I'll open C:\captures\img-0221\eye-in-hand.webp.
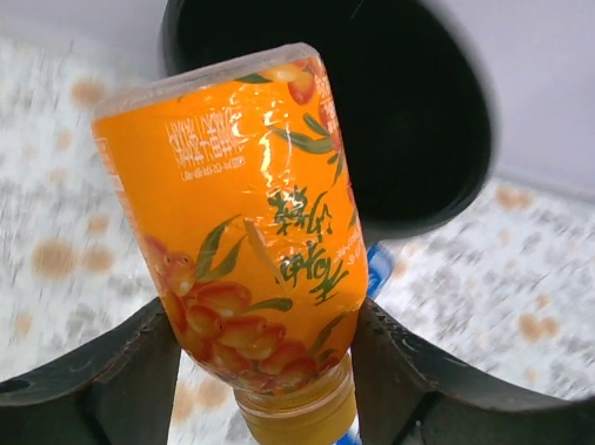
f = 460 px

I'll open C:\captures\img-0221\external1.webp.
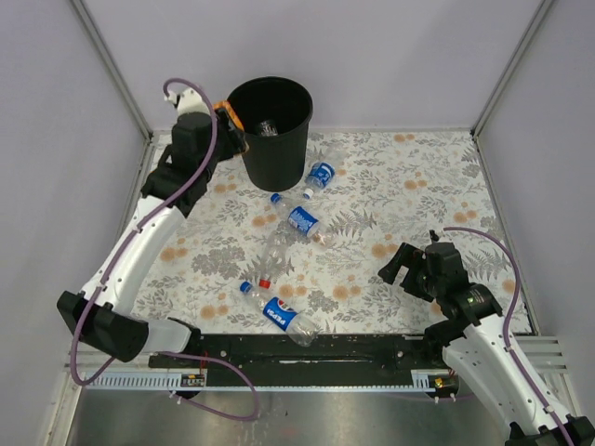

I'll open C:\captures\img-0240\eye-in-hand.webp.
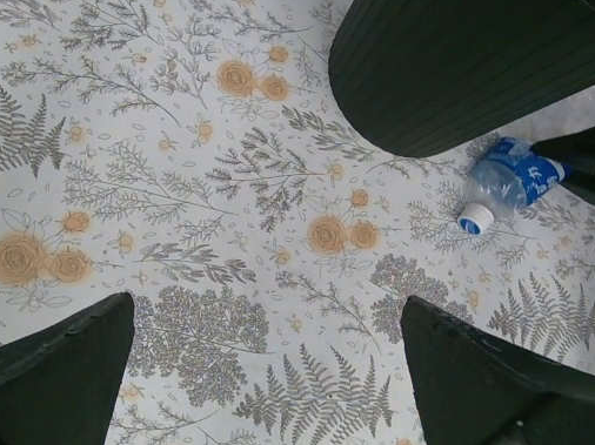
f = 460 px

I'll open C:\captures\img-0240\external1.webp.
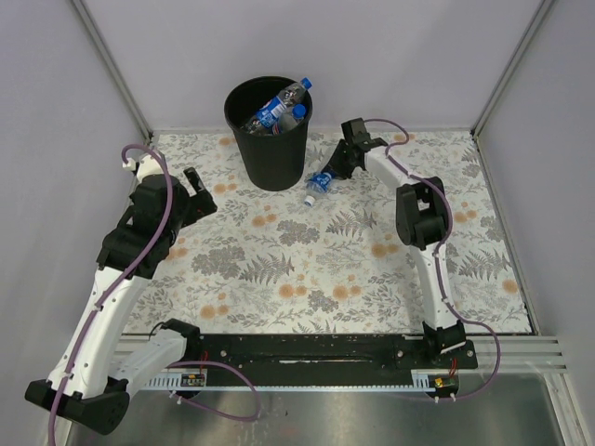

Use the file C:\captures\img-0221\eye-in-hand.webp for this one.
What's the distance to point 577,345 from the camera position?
67.2 cm
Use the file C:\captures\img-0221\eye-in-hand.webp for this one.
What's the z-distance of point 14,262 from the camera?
41.9 cm
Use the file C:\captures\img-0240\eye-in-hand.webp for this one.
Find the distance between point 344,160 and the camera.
48.7 cm
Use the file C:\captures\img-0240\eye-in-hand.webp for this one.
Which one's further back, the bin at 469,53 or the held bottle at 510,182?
the held bottle
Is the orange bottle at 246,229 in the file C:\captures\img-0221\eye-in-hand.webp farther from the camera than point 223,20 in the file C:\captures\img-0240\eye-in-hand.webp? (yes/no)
no
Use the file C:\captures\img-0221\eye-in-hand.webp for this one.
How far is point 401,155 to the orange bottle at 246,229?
33.1 cm
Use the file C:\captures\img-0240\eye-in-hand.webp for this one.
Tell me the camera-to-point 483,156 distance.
53.4 cm
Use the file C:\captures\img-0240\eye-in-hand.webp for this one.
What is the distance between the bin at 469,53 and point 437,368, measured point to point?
27.7 cm
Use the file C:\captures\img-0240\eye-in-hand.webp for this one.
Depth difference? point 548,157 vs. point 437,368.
38.9 cm
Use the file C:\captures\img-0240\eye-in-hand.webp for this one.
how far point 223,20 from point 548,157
37.3 cm
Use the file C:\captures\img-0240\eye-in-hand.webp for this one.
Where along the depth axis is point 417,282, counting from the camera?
48.3 cm
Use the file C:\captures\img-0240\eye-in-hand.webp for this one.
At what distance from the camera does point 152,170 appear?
41.9 cm
